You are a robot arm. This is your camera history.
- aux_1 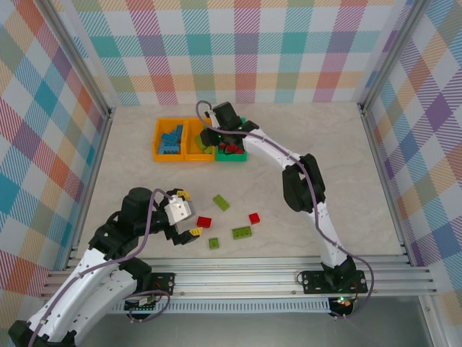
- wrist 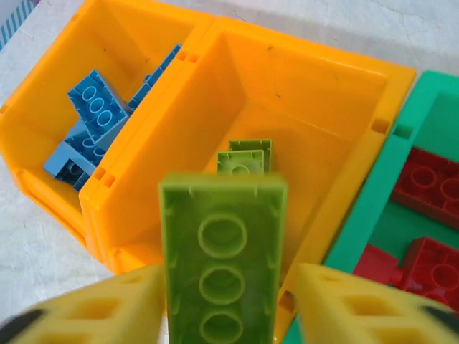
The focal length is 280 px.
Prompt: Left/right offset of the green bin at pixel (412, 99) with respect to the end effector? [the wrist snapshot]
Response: Close to 8.3 centimetres to the right.

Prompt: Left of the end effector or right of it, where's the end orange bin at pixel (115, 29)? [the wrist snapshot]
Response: Should be left.

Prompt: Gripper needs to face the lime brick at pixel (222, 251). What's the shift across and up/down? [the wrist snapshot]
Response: 0.2 centimetres to the left and 1.7 centimetres up in the tool frame.

